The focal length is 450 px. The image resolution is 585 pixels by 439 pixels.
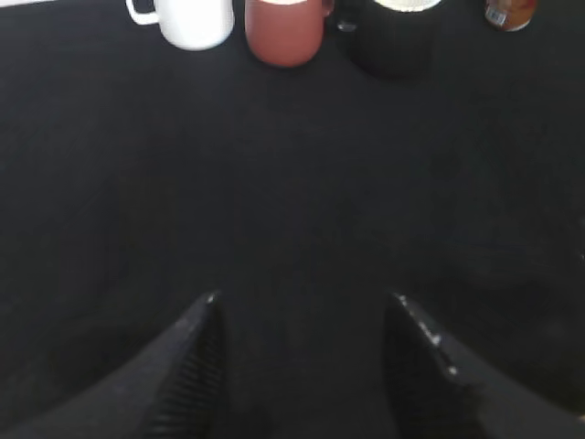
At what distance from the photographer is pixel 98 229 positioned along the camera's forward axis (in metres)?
0.387

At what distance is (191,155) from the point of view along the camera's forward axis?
433 mm

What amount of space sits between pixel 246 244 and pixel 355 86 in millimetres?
223

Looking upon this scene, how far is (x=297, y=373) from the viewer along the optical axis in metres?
0.321

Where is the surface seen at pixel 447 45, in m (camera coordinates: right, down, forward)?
(0.180, -0.185, 0.526)

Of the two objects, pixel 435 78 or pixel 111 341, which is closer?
pixel 111 341

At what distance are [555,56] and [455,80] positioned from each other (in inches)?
5.03

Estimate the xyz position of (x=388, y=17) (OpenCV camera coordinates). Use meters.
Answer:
(0.095, -0.186, 0.452)

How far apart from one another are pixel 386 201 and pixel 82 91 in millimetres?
338

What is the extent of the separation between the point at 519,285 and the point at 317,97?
26.4cm

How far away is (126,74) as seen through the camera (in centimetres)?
49.7

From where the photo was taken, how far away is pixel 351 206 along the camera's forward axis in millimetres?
401

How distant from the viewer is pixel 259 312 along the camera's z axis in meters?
0.345

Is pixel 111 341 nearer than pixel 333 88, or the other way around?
pixel 111 341

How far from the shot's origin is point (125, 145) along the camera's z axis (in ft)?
1.442

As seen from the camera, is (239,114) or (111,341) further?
(239,114)

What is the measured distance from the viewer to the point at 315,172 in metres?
0.422

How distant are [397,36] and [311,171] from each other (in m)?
0.171

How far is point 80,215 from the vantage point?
0.394m

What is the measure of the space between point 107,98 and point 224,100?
0.403ft

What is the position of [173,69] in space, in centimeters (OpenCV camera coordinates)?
(-13.3, -15.1, 50.3)
